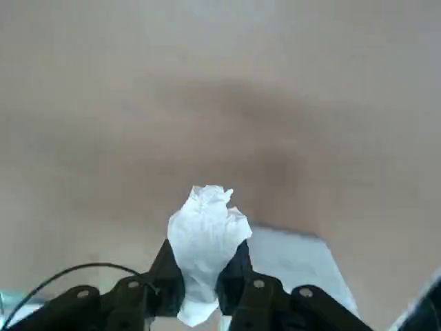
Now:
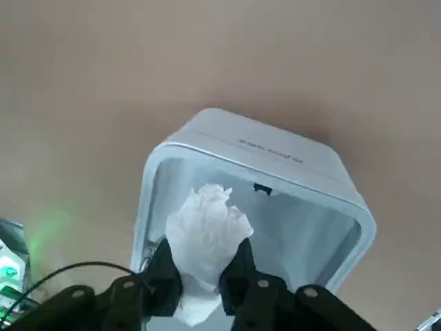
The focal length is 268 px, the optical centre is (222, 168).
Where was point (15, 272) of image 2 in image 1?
out of view
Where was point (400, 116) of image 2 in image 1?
[359, 218]
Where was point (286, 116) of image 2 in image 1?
[294, 222]
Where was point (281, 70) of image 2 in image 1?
[289, 200]
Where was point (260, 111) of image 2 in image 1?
[277, 221]
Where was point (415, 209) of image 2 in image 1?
[374, 264]
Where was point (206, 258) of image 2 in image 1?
moved
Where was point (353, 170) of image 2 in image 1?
[336, 247]
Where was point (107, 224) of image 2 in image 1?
hidden
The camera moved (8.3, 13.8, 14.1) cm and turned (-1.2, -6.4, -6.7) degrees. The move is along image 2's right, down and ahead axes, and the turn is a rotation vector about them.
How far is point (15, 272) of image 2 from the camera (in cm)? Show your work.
In image 1: out of view, so can't triangulate
Depth by eye ≈ 42.2 cm
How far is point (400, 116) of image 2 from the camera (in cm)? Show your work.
In image 1: (359, 218)
Lens distortion: small
Corrected for the turn = (359, 218) rotated by (1.2, 6.4, 6.7) degrees = (391, 234)
Disparity in y = 234 − 116 = 118 px
Pixels from centre = 234 − 168 = 66 px
Depth = (focal length × move down − pixels from centre × move ahead) / disparity = (268 × 13.8 − 66 × 14.1) / 118 = (3698.4 − 930.6) / 118 = 2767.8 / 118 = 23.5 cm
